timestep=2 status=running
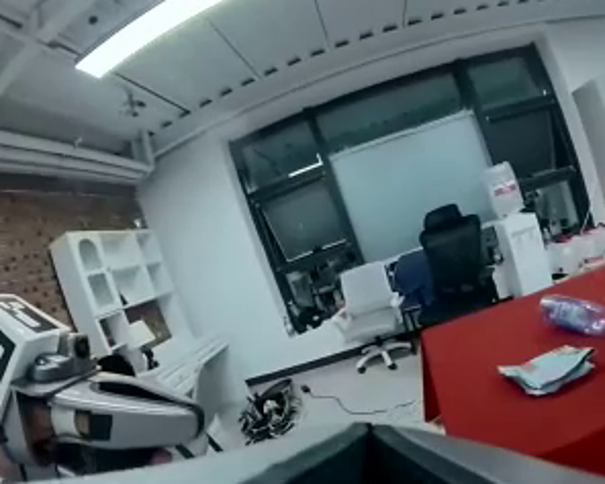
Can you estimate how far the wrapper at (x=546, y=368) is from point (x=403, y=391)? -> 5.7 ft
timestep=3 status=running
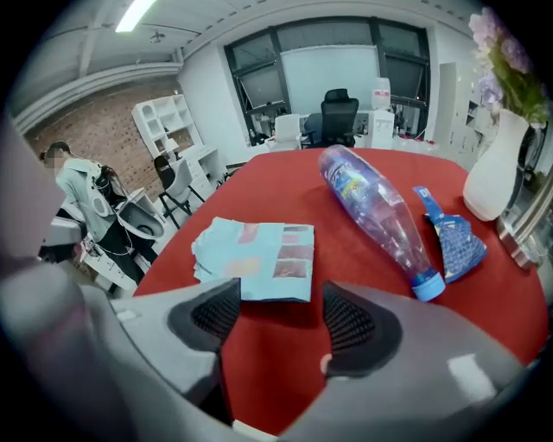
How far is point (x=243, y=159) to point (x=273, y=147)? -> 3.0 ft
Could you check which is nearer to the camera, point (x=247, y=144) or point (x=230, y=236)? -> point (x=230, y=236)
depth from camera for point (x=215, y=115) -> 6.6 ft
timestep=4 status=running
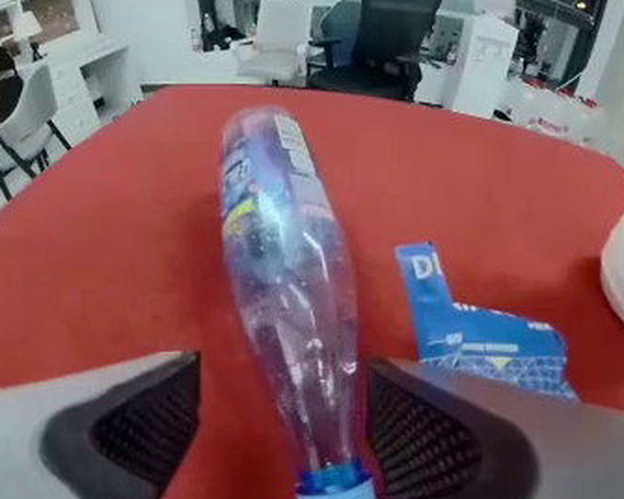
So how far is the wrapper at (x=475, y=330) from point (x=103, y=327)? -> 0.7 ft
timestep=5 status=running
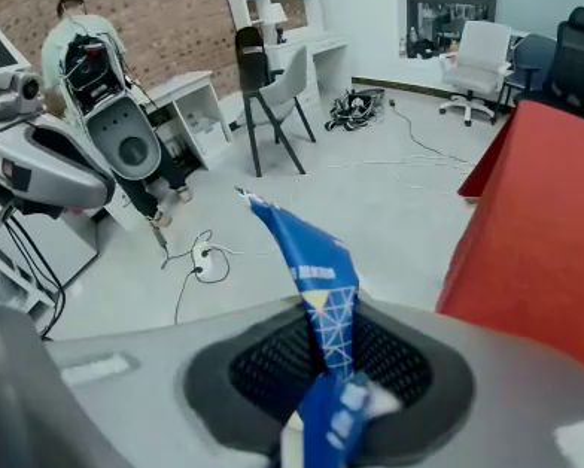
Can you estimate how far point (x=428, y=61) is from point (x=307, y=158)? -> 5.7 ft
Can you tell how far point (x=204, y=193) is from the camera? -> 5.5 ft
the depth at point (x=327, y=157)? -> 5.2 ft
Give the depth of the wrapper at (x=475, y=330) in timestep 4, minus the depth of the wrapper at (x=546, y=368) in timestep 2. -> -0.8 ft
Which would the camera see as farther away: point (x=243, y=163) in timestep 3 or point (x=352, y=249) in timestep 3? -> point (x=243, y=163) in timestep 3
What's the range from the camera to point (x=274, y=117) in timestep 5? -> 4.0 ft
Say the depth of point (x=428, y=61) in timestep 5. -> 5.3 ft
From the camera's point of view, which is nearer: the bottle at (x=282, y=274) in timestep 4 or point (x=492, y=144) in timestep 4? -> the bottle at (x=282, y=274) in timestep 4
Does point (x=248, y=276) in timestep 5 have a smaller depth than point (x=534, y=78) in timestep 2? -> yes
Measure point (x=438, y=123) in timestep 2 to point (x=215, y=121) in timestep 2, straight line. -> 7.5 ft
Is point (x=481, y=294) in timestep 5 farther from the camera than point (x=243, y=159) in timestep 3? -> no
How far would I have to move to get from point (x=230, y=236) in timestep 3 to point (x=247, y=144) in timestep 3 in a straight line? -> 9.2 ft
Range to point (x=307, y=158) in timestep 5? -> 5.3 ft
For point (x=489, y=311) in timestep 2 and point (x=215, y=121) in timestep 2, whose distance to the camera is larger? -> point (x=215, y=121) in timestep 2
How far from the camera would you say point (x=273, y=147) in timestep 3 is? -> 6.7 ft
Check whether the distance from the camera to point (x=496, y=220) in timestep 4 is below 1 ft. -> yes
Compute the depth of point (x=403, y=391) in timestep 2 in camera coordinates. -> 6.2 ft
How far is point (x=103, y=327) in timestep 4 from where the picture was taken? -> 0.5 ft
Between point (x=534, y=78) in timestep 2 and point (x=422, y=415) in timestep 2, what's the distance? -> 12.1 ft
